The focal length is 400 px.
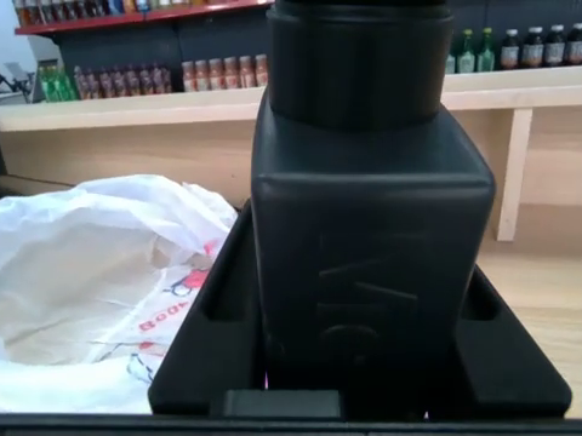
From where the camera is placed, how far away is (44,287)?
437mm

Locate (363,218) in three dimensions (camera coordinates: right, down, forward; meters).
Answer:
(0.010, 0.000, 0.055)

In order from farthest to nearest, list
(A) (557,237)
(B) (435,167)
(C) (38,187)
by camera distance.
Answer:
(C) (38,187)
(A) (557,237)
(B) (435,167)

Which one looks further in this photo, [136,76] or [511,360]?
[136,76]

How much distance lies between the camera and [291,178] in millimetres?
55

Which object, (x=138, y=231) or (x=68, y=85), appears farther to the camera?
(x=68, y=85)

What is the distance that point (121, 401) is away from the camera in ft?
0.959

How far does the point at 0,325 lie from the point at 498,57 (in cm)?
194.8

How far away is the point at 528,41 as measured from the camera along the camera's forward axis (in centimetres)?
151.5

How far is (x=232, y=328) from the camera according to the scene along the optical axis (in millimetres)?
77

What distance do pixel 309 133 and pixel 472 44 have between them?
77.23 inches

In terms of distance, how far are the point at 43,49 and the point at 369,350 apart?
8.149 feet

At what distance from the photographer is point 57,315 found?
1.397 feet

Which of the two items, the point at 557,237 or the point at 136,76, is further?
the point at 136,76

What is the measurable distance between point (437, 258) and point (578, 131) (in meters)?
0.524

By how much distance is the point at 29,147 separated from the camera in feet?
2.374

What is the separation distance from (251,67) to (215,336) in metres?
1.966

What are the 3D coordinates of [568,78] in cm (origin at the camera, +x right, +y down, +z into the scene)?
(29.3, -14.8, 40.3)

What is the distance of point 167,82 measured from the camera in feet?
6.446

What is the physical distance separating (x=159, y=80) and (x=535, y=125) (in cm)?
181.6

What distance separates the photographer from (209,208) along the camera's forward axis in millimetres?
463

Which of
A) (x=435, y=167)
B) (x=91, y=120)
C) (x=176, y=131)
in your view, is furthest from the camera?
(x=176, y=131)

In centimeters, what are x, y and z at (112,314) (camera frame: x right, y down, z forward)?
(-18.8, 10.2, 42.2)
